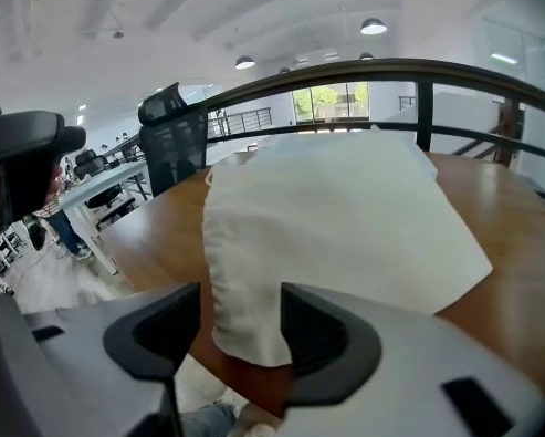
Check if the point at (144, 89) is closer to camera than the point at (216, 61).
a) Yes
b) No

a

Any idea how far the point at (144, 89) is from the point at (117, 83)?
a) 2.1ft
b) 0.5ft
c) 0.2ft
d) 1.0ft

a

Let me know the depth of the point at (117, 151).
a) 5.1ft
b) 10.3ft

a

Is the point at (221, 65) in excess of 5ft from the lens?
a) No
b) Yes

b

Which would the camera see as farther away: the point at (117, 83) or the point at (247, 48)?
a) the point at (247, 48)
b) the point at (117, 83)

a

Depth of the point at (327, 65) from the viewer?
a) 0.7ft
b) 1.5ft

b

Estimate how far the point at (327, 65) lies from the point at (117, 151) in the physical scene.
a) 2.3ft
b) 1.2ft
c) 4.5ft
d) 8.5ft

d

